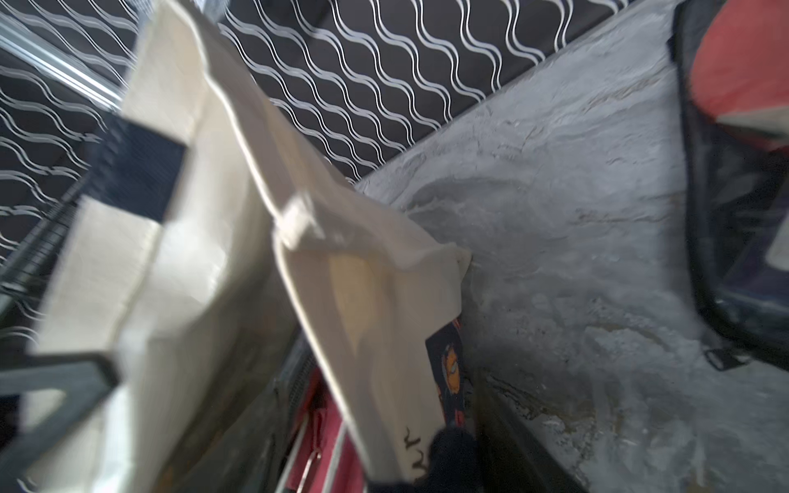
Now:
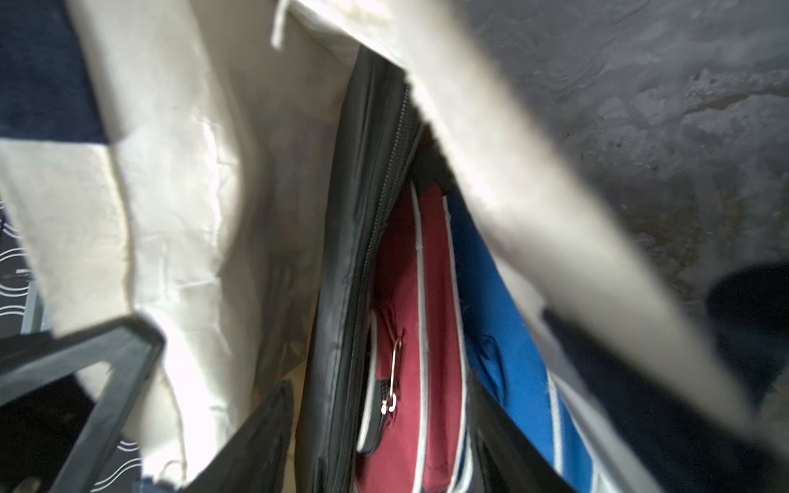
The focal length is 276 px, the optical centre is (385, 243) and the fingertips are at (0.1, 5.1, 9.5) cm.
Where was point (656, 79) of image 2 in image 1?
[570, 291]
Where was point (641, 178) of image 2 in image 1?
[557, 367]
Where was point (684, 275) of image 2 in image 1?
[583, 467]
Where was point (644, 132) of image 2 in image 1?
[560, 329]
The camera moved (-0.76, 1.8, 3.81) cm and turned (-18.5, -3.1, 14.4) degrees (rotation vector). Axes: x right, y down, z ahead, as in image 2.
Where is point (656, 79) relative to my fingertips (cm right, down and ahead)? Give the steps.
Same point in image 1: (570, 291)
Lens distortion: small, but non-square pixels can throw off triangulation
Depth by eye ≈ 15.2 cm
Right of the camera ≈ 15.0 cm
Down from the camera ≈ -8.4 cm
Offset = (right, down, depth) - fingertips = (15.0, -8.4, 15.2) - (0.1, 5.1, 9.5) = (14.9, -13.5, 5.7) cm
Would the fingertips close on that exact spot? no
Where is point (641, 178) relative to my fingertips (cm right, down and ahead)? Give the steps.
Same point in image 1: (557, 367)
Lens distortion: small
With the camera's turn undone = (557, 367) rotated by (18.5, 3.1, -14.4) degrees = (581, 228)
Disparity in x = 581 - 641 = -60 px
Pixels from centre = 581 - 385 = 196 px
Depth = (focal length × move right - pixels from centre × move ahead) / disparity = (276 × (-0.76) - 196 × 3.81) / (-60) = (-209.76 - 746.76) / (-60) = -956.52 / (-60) = 15.9 cm
Right of the camera ≈ 14.8 cm
Down from the camera ≈ -3.5 cm
Offset = (right, down, depth) - fingertips = (14.8, -3.5, 15.9) - (0.1, 5.1, 9.5) = (14.7, -8.6, 6.4) cm
Would the fingertips close on that exact spot? no
